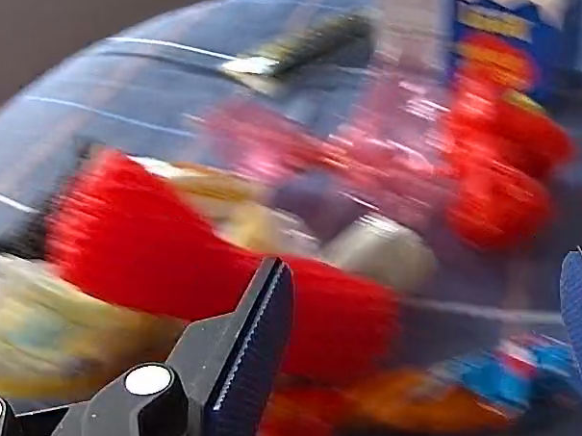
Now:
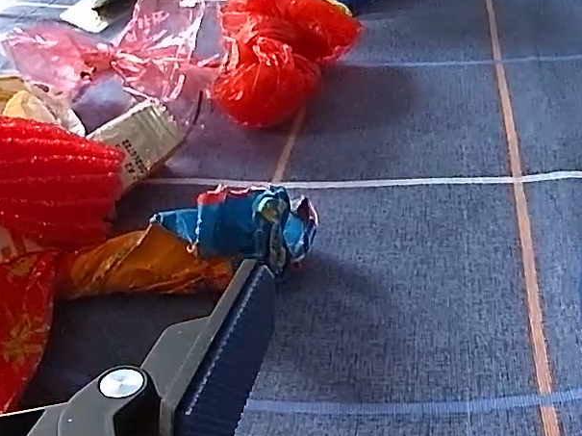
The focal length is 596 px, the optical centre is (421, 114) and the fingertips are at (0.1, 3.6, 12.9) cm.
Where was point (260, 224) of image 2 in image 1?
[554, 382]
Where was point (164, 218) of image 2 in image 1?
[453, 370]
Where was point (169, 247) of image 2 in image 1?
[448, 393]
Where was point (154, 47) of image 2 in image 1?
[381, 156]
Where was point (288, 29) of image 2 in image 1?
[519, 152]
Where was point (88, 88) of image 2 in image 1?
[294, 180]
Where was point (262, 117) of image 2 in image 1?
[503, 246]
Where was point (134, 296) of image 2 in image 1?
[401, 432]
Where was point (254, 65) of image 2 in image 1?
[502, 197]
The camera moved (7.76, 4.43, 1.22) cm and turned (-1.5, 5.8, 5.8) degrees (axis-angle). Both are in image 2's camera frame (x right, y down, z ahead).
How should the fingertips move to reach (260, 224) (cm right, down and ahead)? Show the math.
Match in image 1: (554, 382)
Lens distortion: too large to triangulate
Depth by eye ≈ 16.1 cm
Right of the camera ≈ -4.5 cm
Down from the camera ≈ 3.1 cm
Offset = (right, down, depth) − fingertips = (-4.5, 3.1, 16.1) − (0.1, 3.6, 12.9) = (-4.6, -0.5, 3.2) cm
Between the fingers? no
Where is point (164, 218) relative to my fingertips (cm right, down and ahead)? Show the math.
Match in image 1: (453, 370)
Lens distortion: too large to triangulate
Depth by eye ≈ 16.1 cm
Right of the camera ≈ -7.5 cm
Down from the camera ≈ 3.1 cm
Offset = (right, down, depth) − fingertips = (-7.5, 3.1, 16.1) − (0.1, 3.6, 12.9) = (-7.6, -0.5, 3.2) cm
Between the fingers? no
